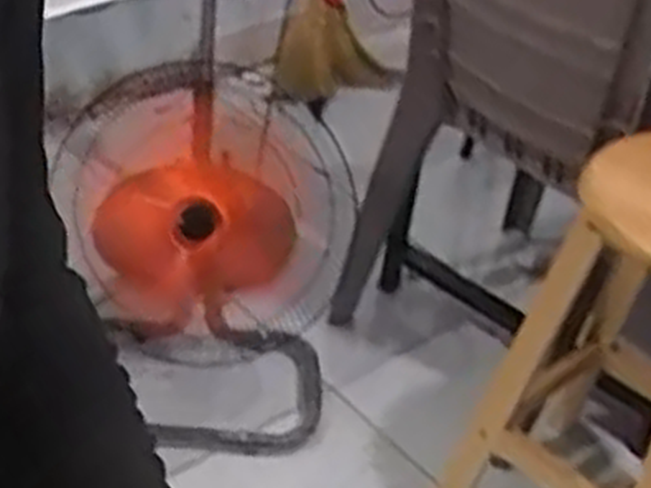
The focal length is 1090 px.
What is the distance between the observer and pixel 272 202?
7.101 ft

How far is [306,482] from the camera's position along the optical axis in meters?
1.776

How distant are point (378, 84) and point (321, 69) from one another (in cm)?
19.6

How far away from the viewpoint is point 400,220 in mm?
2112

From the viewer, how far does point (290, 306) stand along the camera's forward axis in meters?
2.188

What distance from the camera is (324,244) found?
2.120 metres

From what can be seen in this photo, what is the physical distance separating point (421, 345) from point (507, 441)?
2.343ft

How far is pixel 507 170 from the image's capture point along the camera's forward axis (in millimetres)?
2743

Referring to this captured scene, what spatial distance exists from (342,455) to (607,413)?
0.482 m

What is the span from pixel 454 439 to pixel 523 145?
0.474 meters

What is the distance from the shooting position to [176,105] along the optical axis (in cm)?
208.9

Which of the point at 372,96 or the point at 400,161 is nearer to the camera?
the point at 400,161

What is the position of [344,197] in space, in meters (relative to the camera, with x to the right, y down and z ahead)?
(0.031, -0.081, 1.979)

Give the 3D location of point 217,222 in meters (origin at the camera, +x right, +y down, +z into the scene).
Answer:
(-0.159, -0.031, 1.601)

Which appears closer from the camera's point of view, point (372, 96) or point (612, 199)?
point (612, 199)

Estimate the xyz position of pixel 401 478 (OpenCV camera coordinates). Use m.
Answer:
(0.123, 0.384, 1.787)

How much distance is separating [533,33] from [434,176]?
1.301 m

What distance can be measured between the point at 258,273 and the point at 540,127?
1.779 ft

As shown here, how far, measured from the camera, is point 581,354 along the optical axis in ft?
5.886

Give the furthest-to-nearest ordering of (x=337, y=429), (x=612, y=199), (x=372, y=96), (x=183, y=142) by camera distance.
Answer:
(x=372, y=96)
(x=183, y=142)
(x=337, y=429)
(x=612, y=199)

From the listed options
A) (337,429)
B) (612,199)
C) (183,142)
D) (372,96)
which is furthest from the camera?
(372,96)

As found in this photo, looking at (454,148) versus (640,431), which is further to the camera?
(454,148)

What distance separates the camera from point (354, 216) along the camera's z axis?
78.09 inches
